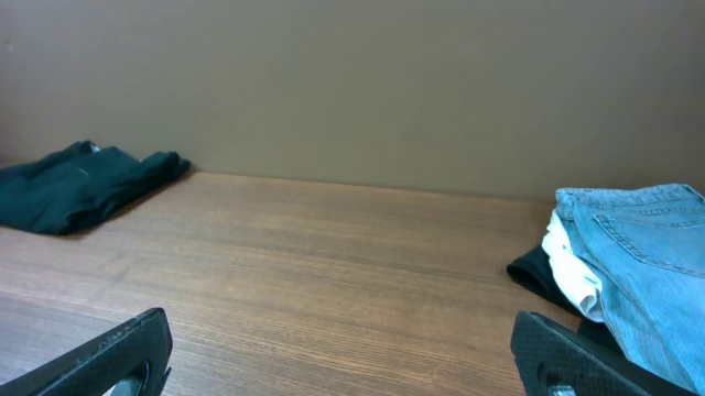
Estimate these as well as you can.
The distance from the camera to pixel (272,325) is 34.6 cm.
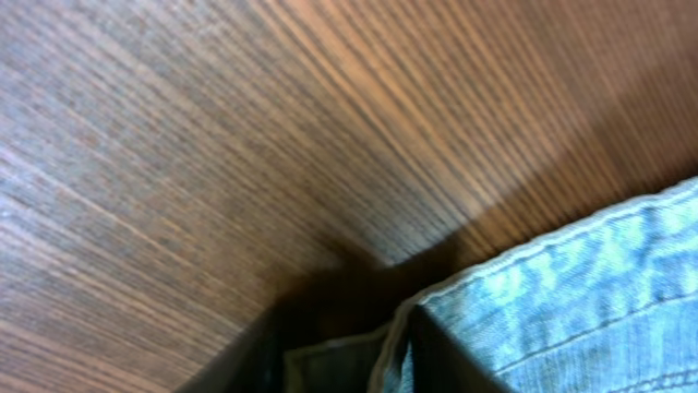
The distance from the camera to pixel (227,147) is 8.2 cm.
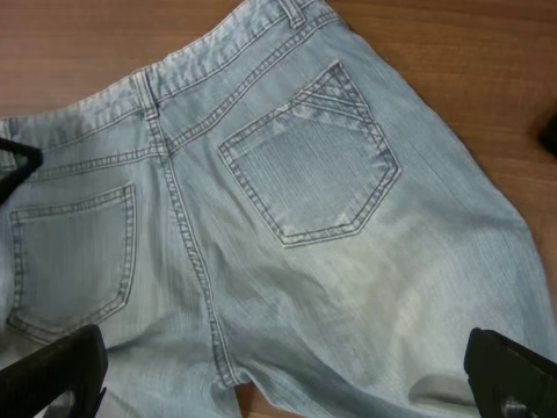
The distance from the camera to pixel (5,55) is 41.1 cm.
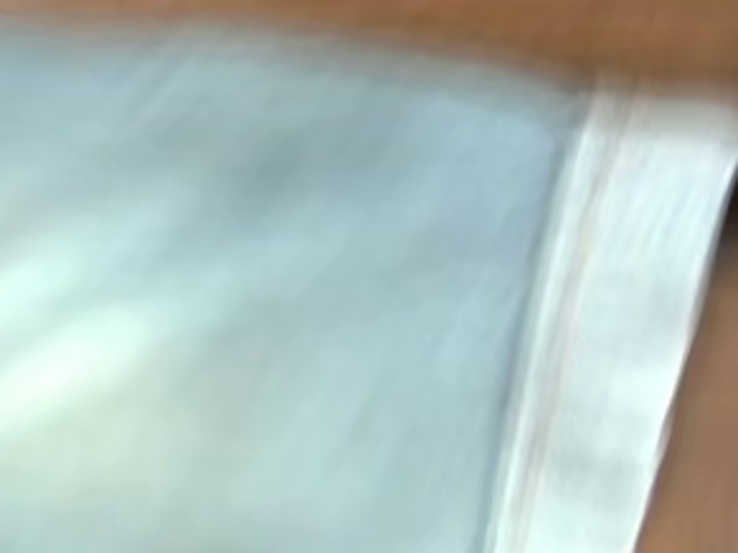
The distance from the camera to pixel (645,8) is 20.1 cm.
